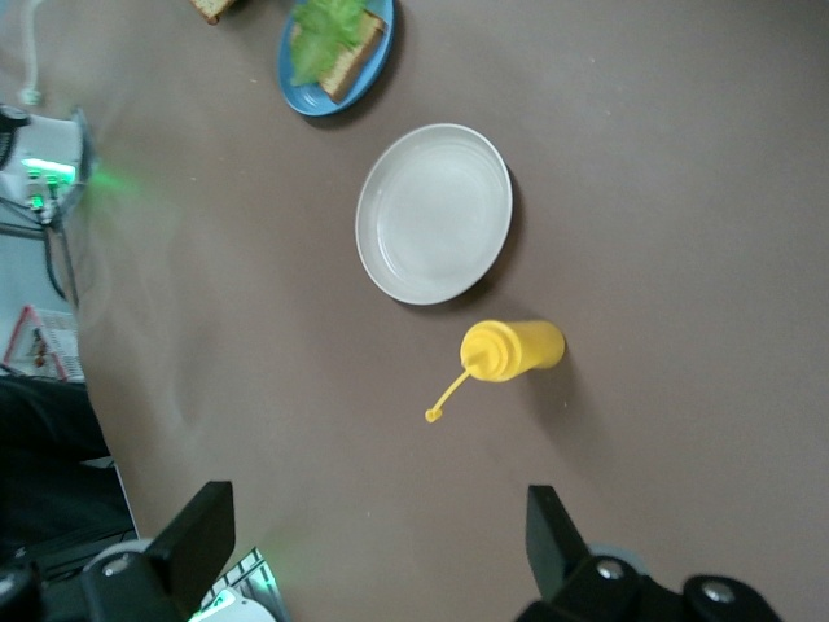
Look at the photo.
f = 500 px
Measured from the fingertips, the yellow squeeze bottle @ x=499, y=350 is 0.210 m away.
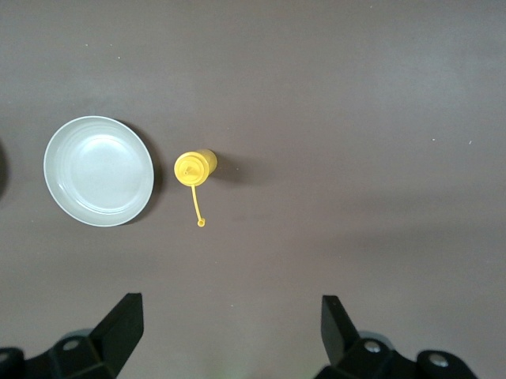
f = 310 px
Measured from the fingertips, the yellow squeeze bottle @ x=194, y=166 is 0.274 m away.
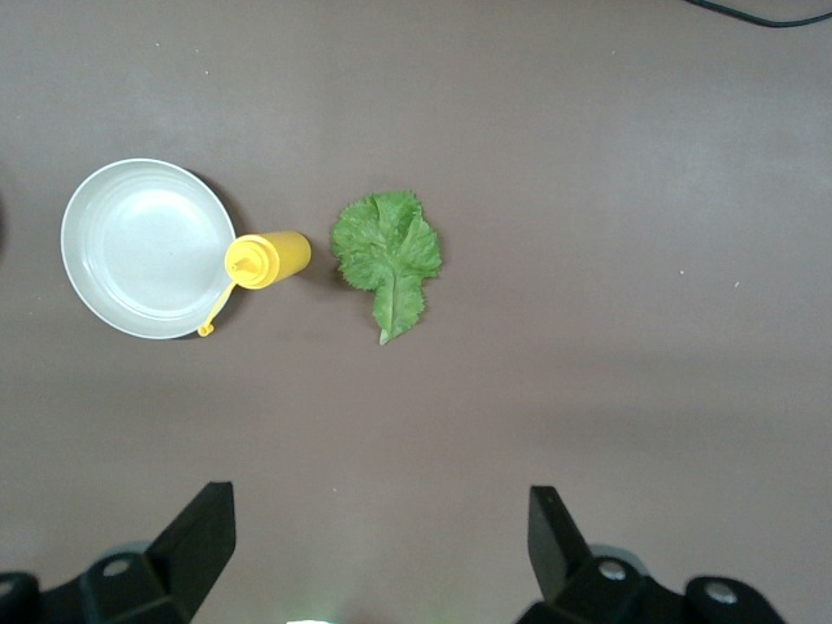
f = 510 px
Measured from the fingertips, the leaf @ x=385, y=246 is 0.412 m away.
